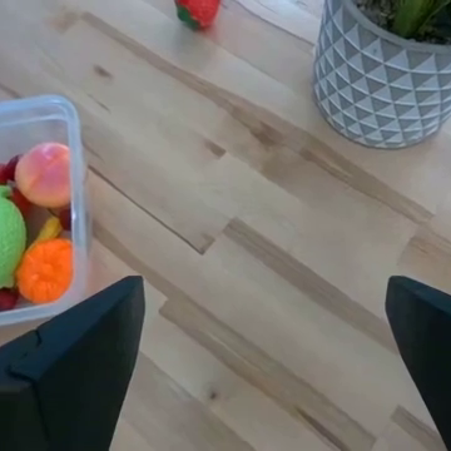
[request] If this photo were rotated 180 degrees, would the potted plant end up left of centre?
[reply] yes
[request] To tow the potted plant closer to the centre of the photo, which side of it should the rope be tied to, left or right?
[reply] left
